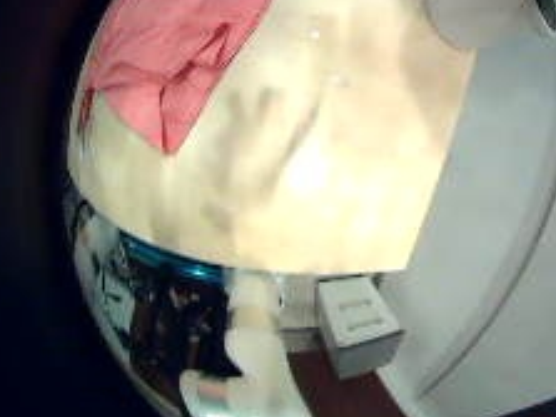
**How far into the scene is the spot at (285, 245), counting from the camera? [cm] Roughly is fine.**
37 cm

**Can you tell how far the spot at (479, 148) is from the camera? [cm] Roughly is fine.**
42 cm

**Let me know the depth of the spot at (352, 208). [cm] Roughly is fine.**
33 cm

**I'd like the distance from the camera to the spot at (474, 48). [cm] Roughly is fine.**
13 cm

